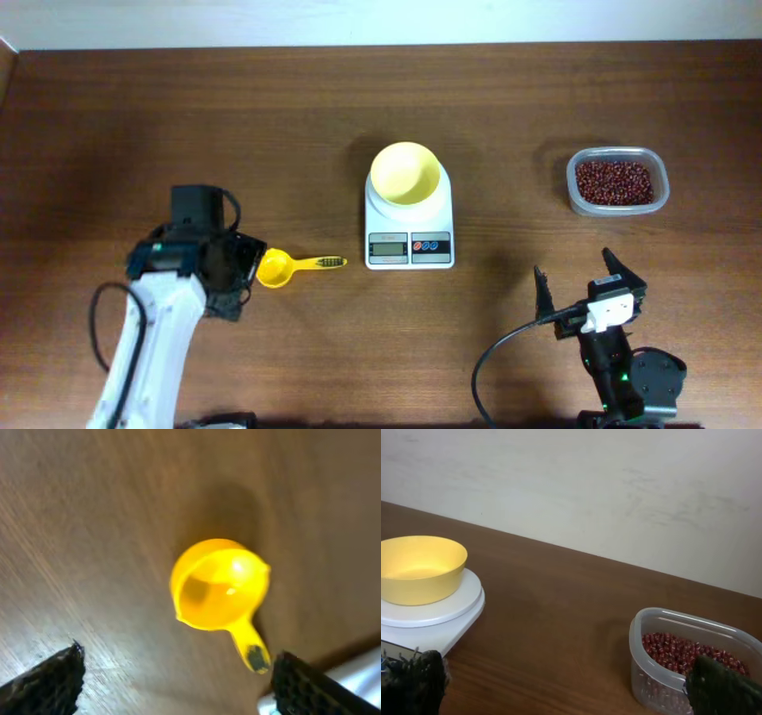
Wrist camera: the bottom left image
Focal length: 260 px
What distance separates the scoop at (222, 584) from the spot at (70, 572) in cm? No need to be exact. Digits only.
11
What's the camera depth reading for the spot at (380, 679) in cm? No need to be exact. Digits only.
25
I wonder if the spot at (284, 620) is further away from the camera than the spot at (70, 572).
Yes.
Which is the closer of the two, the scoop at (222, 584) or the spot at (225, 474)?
spot at (225, 474)
